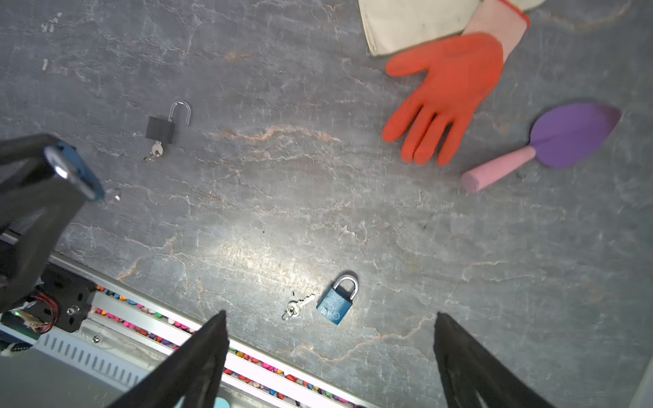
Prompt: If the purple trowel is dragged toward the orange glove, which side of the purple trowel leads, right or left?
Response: left

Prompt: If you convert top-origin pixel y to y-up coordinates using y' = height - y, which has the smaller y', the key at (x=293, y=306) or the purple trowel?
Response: the key

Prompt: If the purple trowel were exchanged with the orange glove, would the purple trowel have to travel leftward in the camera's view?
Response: yes

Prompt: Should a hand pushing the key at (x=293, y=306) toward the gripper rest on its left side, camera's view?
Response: yes

